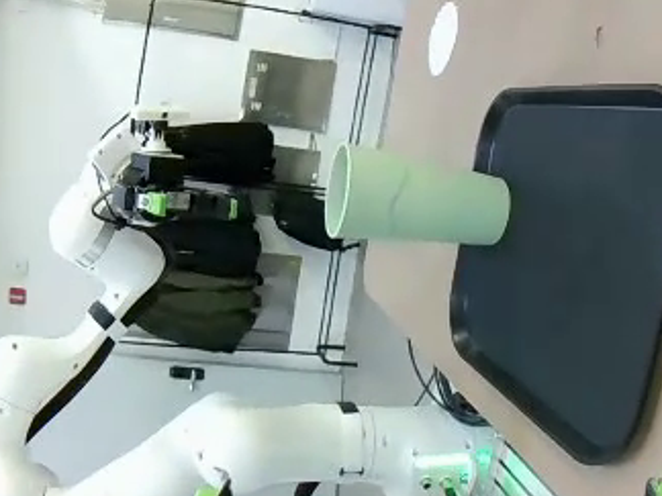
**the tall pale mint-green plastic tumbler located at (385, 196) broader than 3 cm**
yes

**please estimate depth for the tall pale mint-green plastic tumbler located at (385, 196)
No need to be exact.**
63 cm

